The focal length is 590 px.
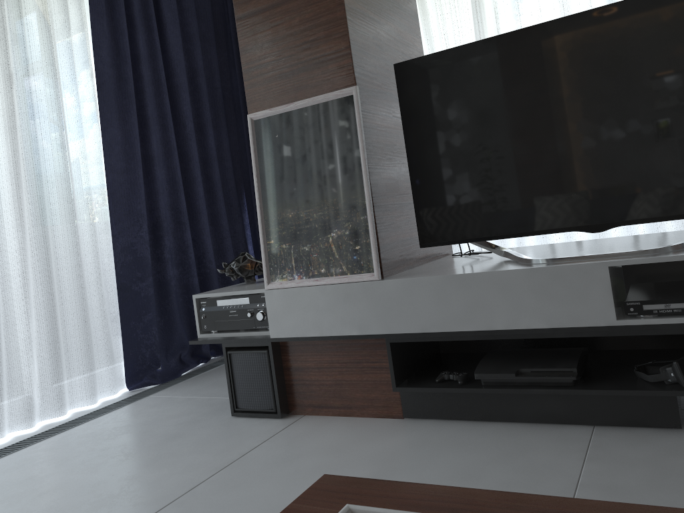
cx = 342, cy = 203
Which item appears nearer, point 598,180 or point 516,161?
point 598,180

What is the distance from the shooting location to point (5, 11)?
9.07 ft

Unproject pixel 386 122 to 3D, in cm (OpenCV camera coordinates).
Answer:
(18, -32, 234)

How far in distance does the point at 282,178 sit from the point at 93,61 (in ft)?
5.36

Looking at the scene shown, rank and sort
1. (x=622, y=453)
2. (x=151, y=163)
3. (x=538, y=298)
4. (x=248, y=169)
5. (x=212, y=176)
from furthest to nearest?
(x=248, y=169), (x=212, y=176), (x=151, y=163), (x=538, y=298), (x=622, y=453)

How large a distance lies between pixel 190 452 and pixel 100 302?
1.26 m

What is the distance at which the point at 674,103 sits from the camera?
179cm

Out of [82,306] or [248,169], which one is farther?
[248,169]

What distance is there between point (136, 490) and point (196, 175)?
2195 millimetres

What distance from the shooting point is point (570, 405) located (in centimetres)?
183

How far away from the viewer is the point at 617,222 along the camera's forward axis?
188 centimetres

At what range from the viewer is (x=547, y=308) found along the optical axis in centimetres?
180

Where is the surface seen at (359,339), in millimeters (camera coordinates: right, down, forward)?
(65, 501, 2176)

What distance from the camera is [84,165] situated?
307 cm

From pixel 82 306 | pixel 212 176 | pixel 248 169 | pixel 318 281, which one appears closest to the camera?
pixel 318 281

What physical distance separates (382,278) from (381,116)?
0.63 m

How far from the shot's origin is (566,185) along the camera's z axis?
195 centimetres

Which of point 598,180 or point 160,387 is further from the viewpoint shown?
point 160,387

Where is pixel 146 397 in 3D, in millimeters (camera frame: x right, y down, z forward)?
(-971, 964, 2933)

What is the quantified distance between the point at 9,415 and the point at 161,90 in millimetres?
1920

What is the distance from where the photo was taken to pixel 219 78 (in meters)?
4.07

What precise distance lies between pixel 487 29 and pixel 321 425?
2.40 m

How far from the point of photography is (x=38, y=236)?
2801mm
